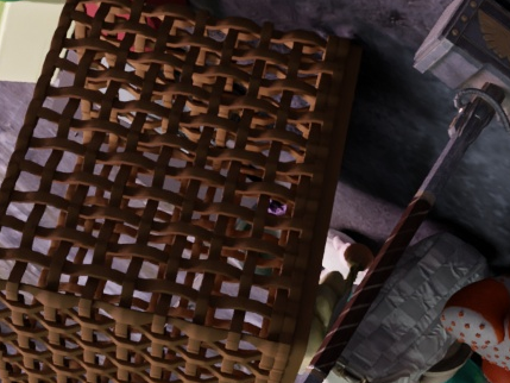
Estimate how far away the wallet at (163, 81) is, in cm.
97.3
